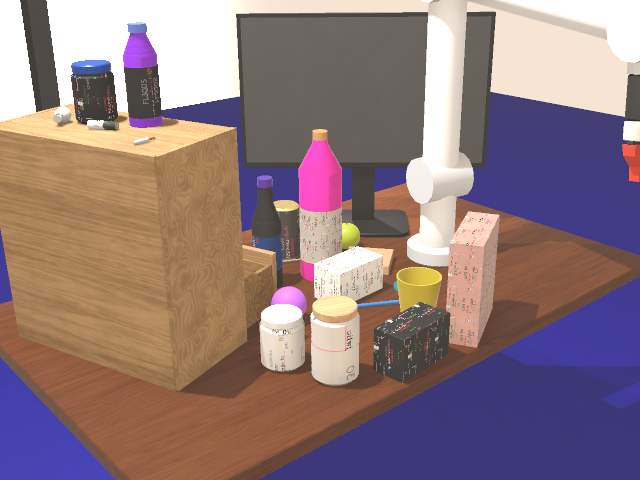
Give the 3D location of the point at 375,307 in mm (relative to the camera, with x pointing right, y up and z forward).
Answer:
(108, -131, 1553)

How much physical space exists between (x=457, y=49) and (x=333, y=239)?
17.82 inches

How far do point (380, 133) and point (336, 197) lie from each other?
334 mm

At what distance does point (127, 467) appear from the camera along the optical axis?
1108 mm

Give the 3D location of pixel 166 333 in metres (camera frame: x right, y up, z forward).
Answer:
(-0.241, -0.147, 1.249)

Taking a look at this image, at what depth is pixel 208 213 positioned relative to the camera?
49.84 inches

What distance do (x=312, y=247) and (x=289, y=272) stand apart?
103 millimetres

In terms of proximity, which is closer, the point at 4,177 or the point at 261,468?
the point at 261,468

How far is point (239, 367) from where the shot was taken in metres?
1.35

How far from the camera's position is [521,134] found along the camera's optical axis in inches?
215.20

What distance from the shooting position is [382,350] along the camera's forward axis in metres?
1.31

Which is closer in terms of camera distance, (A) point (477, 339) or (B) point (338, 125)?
(A) point (477, 339)

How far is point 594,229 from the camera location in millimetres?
3810

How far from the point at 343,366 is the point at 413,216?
31.98 inches

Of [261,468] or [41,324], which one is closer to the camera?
[261,468]

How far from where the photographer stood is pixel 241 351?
140.1cm

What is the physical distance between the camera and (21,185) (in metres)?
1.31
